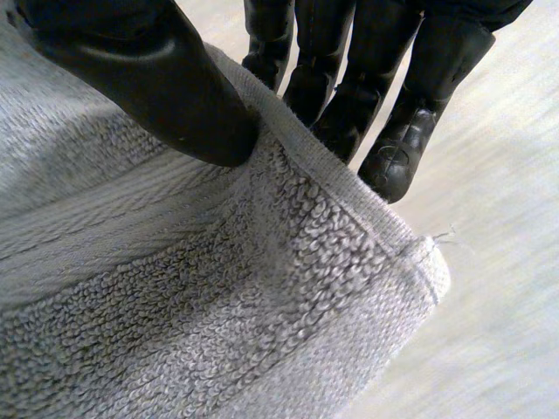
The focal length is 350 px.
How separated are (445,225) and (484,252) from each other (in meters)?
0.061

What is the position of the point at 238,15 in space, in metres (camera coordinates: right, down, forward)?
(-0.064, -0.320, 0.571)

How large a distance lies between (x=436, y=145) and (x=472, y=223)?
11.8cm

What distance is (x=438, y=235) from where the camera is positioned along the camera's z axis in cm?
47.7

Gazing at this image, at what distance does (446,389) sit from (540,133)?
366mm

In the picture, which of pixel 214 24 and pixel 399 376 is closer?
pixel 399 376

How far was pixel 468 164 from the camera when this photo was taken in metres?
0.472

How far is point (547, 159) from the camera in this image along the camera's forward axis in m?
0.449

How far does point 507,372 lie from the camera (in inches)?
17.55

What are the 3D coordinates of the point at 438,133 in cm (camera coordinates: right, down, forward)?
(22.9, -10.3, 48.4)

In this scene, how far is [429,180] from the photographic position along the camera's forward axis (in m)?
0.484

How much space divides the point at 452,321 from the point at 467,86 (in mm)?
327

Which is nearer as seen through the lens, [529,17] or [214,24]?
[529,17]

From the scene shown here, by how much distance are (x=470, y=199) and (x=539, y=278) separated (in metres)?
0.131

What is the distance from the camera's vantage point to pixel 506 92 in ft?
1.526

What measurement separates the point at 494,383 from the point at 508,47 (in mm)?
453

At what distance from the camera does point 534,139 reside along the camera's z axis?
454mm

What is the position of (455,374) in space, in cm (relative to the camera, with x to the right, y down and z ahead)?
(24.2, 22.7, 46.1)

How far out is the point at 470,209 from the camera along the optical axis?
46.9 cm

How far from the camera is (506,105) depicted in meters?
0.464
